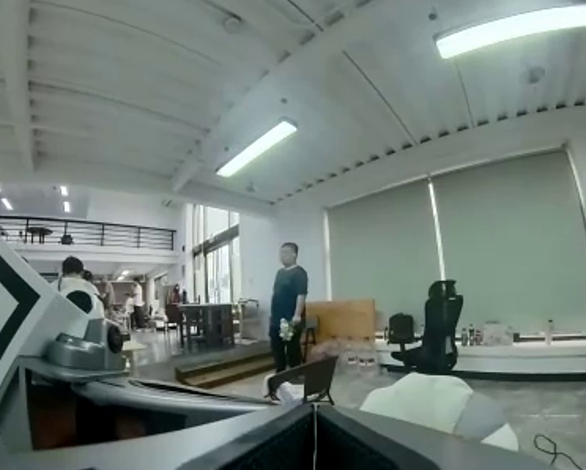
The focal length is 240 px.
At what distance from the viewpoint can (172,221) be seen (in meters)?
6.346

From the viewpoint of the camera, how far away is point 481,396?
2.944 feet

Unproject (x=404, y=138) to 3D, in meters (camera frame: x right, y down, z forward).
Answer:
(1.339, -1.252, 2.761)

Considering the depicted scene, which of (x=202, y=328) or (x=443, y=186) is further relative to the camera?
(x=202, y=328)

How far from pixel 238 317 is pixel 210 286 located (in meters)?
1.448

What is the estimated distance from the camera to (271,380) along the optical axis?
53.78 inches

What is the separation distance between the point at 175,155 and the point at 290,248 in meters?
1.849

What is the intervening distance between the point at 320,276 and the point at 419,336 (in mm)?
1783

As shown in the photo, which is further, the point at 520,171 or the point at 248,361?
the point at 248,361

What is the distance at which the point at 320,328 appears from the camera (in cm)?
340.9

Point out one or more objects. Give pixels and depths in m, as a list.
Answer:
- white seat (430,404): 1.006 m

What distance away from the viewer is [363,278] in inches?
133.89

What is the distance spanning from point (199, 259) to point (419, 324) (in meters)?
5.171

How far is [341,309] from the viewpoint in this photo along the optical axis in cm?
328.2

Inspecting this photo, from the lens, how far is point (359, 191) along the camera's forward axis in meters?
3.526

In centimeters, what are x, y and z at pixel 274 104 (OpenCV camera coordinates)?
(-18.8, -126.7, 226.2)

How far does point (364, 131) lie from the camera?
2.685 m

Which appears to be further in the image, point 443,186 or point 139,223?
point 139,223
